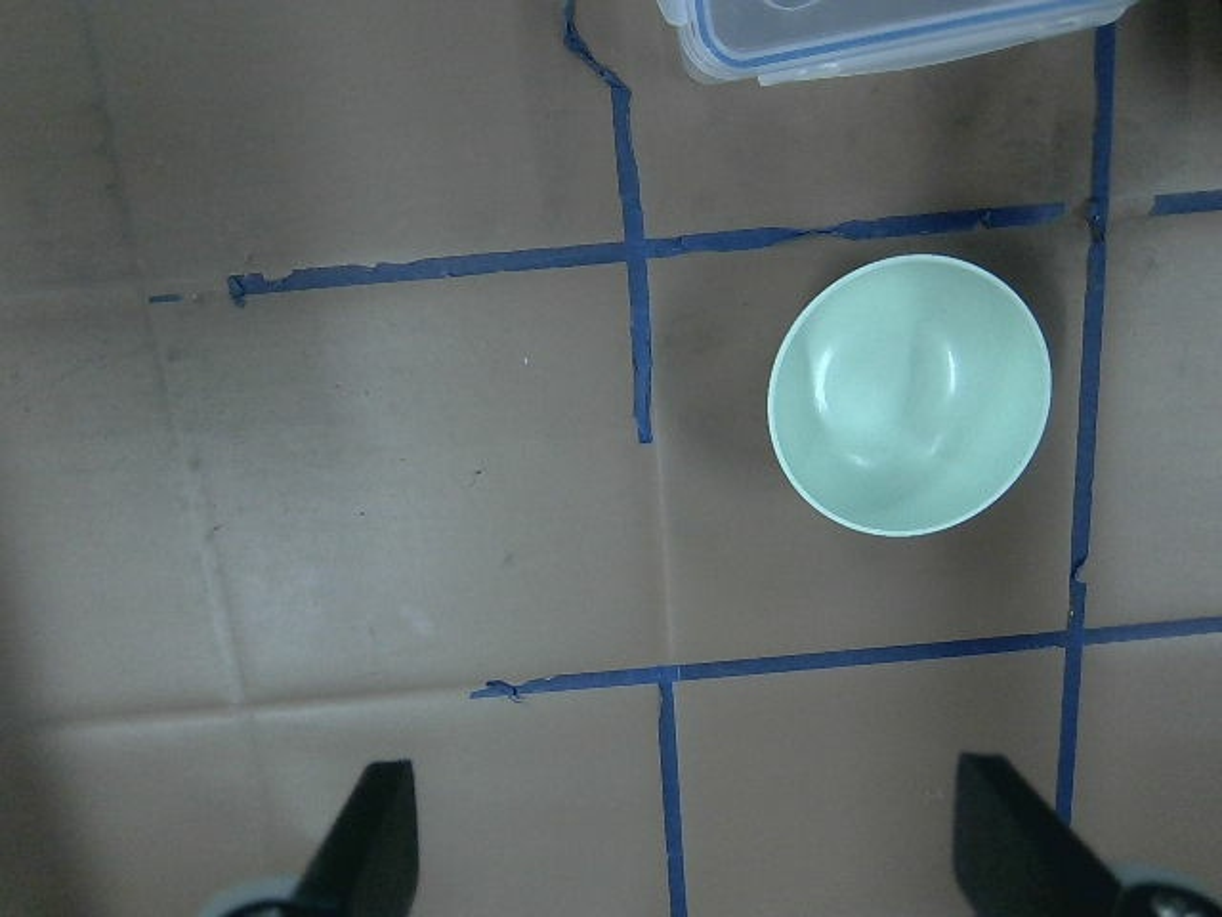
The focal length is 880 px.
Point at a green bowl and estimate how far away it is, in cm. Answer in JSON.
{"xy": [909, 386], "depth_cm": 46.7}
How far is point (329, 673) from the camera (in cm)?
50.3
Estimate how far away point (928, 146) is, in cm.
44.1
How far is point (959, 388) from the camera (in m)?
0.46
